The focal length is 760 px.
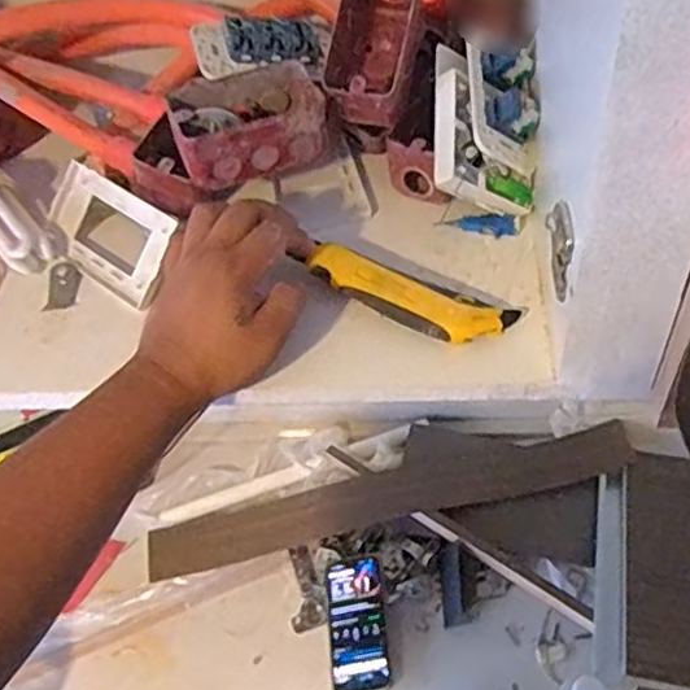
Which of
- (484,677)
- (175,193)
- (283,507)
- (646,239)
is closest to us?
(646,239)

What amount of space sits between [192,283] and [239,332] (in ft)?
0.154

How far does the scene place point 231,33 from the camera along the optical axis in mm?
571

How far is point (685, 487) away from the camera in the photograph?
1.038 metres

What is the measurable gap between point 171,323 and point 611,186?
26.9cm

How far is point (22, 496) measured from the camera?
0.408 m

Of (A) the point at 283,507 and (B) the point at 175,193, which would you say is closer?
(B) the point at 175,193

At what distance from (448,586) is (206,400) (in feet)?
2.146

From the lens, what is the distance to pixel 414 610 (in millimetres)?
998

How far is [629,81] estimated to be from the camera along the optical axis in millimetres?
310

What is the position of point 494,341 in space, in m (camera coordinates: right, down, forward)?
(0.100, -0.002, 0.502)

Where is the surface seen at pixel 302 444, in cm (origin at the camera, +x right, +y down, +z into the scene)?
(-6.0, 14.6, 113.9)

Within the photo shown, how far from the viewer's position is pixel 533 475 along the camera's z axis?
109.1 centimetres

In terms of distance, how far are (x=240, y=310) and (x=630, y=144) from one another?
23.9 cm

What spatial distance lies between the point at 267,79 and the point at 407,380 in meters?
0.244

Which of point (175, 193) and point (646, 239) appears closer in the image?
point (646, 239)

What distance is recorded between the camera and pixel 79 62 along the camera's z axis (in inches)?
27.31

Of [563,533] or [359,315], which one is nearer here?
[359,315]

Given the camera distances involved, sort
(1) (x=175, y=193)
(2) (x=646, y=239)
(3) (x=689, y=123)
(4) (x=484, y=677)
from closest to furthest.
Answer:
1. (3) (x=689, y=123)
2. (2) (x=646, y=239)
3. (1) (x=175, y=193)
4. (4) (x=484, y=677)

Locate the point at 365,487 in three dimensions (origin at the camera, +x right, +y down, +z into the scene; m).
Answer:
(0.030, 0.200, 1.081)

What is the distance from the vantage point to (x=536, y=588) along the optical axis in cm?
99.5

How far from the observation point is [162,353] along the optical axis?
1.528 feet

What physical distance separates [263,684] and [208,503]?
0.862 feet
